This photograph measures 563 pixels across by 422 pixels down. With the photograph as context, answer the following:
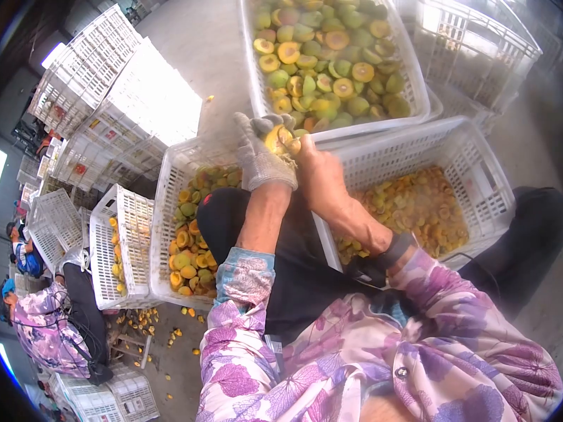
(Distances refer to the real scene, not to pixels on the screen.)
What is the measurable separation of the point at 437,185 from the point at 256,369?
0.723 m

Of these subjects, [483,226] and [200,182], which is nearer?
[483,226]

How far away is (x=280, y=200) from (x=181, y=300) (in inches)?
19.72

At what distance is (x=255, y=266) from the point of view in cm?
29.1

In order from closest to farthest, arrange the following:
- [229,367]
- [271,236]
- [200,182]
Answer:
1. [229,367]
2. [271,236]
3. [200,182]

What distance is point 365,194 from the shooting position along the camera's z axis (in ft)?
2.153

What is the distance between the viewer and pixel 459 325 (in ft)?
0.553

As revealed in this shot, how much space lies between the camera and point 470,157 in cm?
42.9

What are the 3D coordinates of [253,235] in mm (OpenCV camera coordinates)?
(-39, 33, 292)

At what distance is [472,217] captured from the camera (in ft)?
1.607

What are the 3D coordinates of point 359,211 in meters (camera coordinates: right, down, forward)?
(0.111, 0.001, 0.296)

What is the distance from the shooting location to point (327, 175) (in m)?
0.294

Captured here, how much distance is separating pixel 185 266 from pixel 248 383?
49.5 cm

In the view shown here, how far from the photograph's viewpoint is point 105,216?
0.825m

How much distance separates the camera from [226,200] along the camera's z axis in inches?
13.27

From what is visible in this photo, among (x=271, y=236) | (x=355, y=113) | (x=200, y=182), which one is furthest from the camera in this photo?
(x=200, y=182)

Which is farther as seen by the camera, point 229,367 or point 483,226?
point 483,226

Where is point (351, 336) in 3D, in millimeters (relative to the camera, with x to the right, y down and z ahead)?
(103, 196, 281)

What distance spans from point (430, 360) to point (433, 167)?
667 millimetres

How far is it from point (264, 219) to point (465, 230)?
66.7 centimetres

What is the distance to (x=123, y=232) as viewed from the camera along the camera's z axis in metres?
0.670

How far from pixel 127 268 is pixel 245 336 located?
2.033 ft
